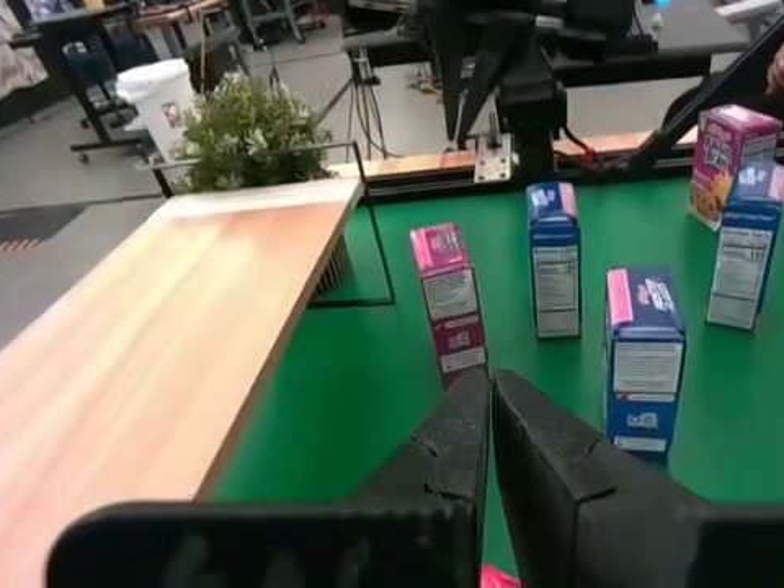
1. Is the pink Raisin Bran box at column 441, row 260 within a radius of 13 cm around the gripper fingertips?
No.
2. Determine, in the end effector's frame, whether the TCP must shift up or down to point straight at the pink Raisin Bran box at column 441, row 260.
Down.
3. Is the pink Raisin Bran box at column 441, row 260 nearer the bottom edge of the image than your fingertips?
No.
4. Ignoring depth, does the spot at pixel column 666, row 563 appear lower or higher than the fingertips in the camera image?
Lower.
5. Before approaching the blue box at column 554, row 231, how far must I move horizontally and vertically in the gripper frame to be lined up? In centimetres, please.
Right 7.9 cm and down 3.7 cm.
